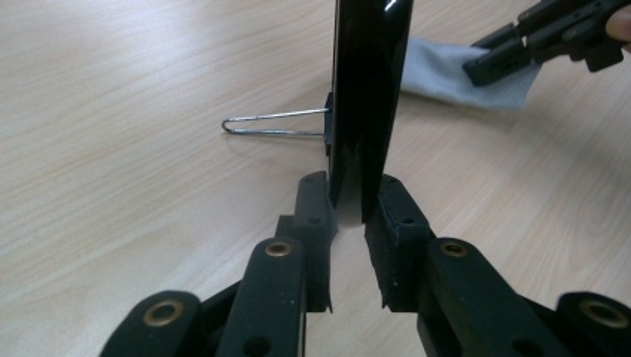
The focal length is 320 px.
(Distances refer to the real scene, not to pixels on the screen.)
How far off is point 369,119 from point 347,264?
0.14 meters

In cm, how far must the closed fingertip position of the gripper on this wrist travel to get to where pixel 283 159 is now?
11.1

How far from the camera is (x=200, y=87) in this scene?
0.24 meters

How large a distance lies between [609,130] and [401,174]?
23.0 cm

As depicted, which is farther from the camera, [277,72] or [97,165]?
[277,72]

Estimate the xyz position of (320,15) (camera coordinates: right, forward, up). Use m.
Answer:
(0.005, 0.307, 0.156)

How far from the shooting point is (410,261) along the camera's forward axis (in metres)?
0.08

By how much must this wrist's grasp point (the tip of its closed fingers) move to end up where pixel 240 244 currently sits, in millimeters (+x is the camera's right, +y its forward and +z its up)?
(-53, 71, -30)

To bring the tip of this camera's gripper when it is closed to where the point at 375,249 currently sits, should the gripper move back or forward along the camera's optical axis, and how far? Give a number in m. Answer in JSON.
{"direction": "back", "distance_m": 0.024}

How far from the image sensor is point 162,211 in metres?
0.18

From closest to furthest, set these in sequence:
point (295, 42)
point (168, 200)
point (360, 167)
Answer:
point (360, 167), point (168, 200), point (295, 42)

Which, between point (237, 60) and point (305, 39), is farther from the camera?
point (305, 39)

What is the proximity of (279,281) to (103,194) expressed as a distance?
16.8cm

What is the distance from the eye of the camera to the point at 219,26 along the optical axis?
274mm

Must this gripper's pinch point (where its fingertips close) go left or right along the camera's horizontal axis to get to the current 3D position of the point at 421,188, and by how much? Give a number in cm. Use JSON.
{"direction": "right", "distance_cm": 6.5}

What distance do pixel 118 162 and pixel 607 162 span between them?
1.252 feet

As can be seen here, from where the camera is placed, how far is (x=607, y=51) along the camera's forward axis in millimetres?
207

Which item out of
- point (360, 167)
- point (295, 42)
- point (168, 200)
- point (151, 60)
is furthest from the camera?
point (295, 42)

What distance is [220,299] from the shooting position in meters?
0.07

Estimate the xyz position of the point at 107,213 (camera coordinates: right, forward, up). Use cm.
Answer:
(-11.6, 17.9, -1.9)

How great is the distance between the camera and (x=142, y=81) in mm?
229

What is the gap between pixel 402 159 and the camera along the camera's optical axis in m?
0.24

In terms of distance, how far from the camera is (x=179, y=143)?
0.21 m

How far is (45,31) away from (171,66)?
93 mm

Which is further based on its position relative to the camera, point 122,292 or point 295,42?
point 295,42

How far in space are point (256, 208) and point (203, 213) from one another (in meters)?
0.03

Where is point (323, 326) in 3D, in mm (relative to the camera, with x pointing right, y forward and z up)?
(4, 171, -78)
